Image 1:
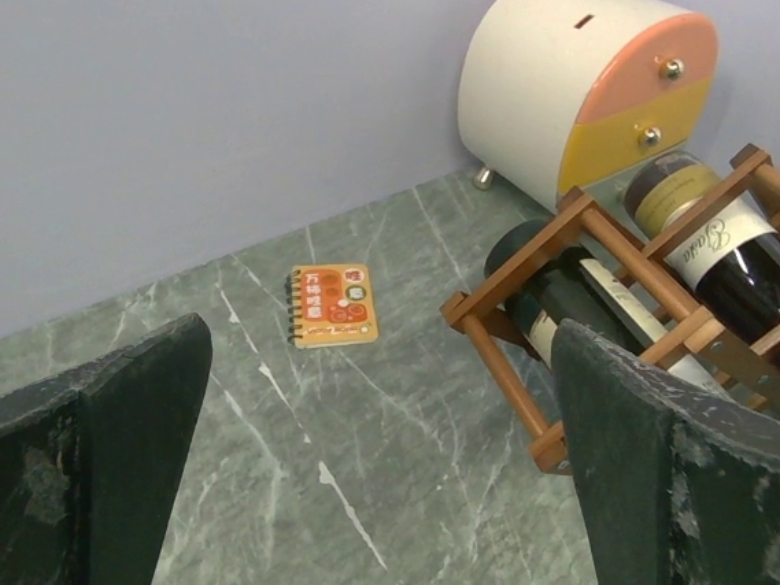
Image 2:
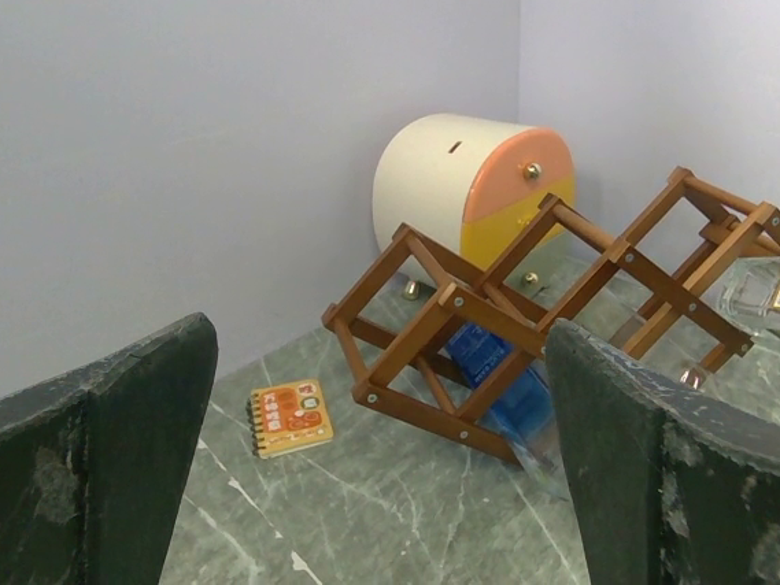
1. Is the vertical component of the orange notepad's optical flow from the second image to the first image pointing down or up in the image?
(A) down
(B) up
B
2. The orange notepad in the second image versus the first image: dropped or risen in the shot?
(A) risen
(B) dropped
B
